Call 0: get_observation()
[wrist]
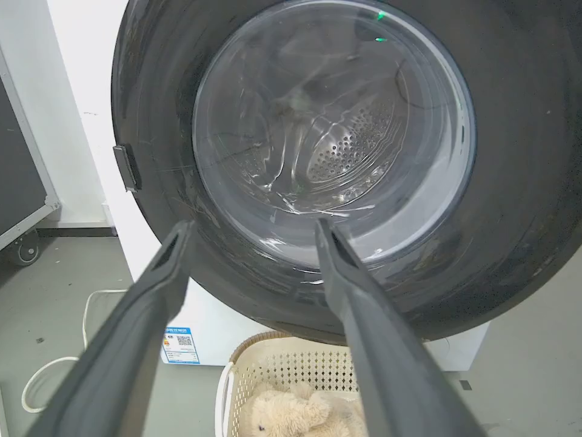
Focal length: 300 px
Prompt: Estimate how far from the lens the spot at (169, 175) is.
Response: 381 mm.

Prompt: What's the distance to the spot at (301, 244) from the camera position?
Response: 465 mm.

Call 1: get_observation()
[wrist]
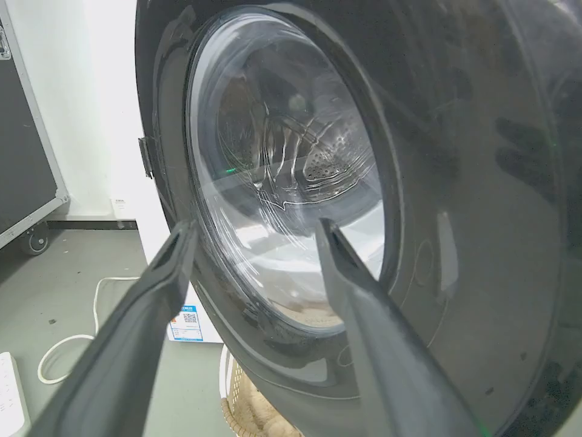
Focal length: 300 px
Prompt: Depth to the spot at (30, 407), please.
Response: 552 mm.

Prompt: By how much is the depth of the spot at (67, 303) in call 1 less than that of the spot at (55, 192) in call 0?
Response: 212 mm.

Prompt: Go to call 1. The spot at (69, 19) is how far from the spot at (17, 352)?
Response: 976 mm.

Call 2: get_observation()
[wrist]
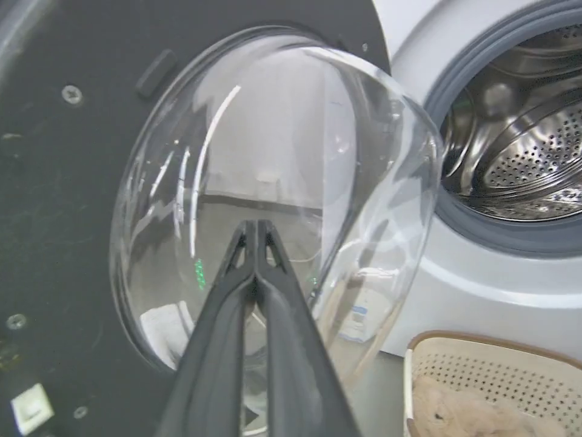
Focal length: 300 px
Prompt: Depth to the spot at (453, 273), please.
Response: 521 mm.

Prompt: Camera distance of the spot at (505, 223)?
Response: 477 mm.

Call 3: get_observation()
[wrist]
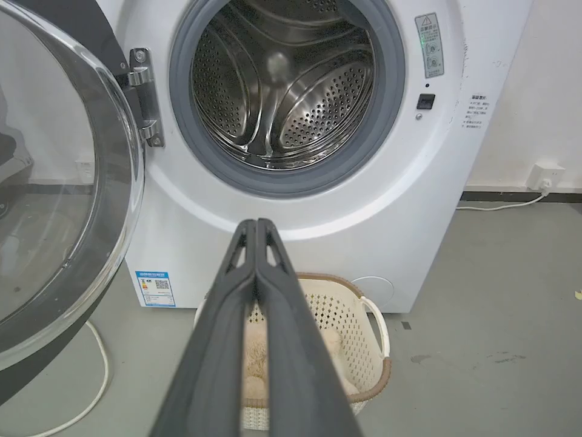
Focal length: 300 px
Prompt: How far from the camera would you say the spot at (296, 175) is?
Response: 528 mm.

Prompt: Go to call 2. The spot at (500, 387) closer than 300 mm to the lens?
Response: No.

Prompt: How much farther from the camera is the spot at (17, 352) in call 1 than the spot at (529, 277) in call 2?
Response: 183 mm.

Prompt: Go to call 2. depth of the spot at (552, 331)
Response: 495 mm.

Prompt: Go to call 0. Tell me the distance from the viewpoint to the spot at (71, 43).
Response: 321 mm.

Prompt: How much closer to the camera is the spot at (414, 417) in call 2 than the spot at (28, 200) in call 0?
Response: 442 mm.

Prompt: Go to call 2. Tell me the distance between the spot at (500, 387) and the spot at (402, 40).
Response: 601 mm.

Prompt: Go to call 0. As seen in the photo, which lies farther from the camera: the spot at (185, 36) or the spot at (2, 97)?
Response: The spot at (2, 97).

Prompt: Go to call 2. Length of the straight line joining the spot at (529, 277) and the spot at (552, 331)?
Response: 103 mm.

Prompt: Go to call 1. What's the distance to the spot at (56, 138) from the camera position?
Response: 1004 mm.

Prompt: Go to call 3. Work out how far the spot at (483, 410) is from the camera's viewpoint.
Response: 564 mm.

